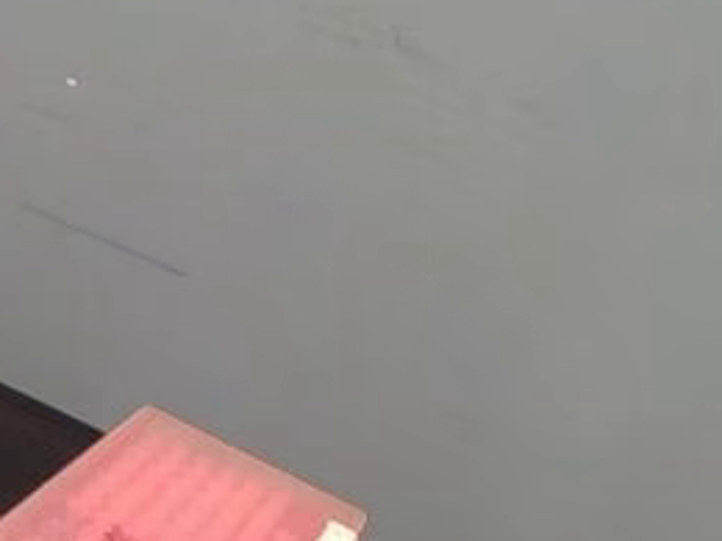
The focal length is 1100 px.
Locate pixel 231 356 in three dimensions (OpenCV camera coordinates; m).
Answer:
(-0.083, 0.055, 0.691)

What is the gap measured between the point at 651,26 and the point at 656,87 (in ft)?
0.101

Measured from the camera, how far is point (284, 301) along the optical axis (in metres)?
0.674

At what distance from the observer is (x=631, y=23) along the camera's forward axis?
0.596 meters

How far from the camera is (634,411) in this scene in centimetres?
64.1

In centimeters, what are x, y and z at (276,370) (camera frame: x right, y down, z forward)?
(-5.4, 6.3, 68.6)

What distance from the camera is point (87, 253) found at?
69.7 centimetres

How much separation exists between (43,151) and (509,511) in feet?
1.208

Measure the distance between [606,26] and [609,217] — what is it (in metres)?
0.100

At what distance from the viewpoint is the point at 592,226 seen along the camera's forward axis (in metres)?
0.623

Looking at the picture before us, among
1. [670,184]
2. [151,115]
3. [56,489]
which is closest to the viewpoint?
[56,489]

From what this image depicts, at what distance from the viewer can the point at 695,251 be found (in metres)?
0.615

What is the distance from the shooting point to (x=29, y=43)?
671mm

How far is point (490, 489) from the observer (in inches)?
26.46

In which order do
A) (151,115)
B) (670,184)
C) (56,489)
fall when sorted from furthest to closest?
(151,115) → (670,184) → (56,489)

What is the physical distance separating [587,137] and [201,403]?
0.287 metres

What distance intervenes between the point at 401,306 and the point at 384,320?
0.044ft

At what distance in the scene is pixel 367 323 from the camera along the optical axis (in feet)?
2.181

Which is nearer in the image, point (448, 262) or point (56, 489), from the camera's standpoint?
point (56, 489)

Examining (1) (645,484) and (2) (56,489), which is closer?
(2) (56,489)

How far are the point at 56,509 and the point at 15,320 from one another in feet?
1.530

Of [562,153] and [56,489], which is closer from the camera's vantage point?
[56,489]

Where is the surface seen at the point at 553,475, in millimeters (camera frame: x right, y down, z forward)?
(113, 123, 661)
